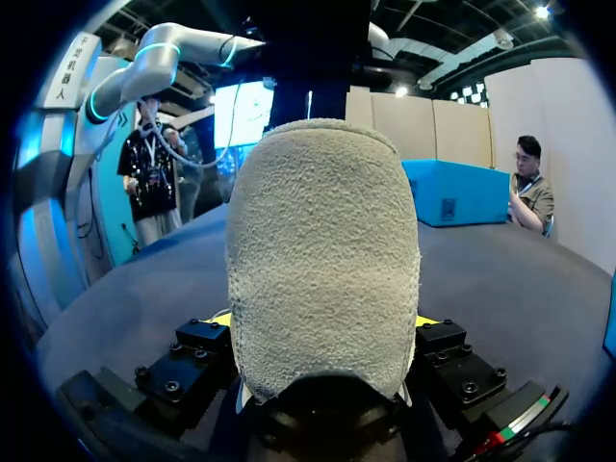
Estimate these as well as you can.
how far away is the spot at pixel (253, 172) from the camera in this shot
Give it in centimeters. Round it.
The spot at pixel (253, 172) lies at roughly 7 centimeters from the camera.
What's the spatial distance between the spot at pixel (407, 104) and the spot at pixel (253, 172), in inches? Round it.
The direct distance between the spot at pixel (407, 104) and the spot at pixel (253, 172) works out to 104 inches.
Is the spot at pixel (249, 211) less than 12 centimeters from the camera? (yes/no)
Yes
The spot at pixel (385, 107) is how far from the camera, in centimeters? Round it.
The camera sees the spot at pixel (385, 107) at a depth of 195 centimeters.
